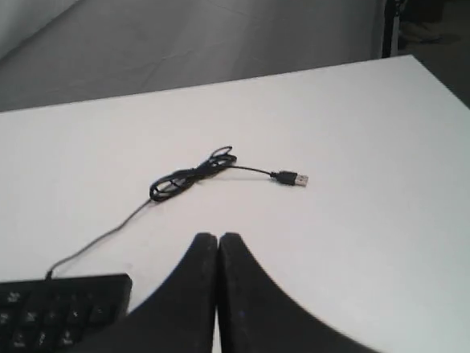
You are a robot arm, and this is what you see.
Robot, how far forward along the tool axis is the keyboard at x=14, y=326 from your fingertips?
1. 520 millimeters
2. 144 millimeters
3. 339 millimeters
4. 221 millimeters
2
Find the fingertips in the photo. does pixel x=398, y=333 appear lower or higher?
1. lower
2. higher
1
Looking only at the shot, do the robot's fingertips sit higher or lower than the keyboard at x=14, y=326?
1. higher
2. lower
1
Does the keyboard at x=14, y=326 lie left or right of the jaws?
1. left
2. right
1
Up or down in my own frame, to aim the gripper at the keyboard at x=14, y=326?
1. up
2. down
2
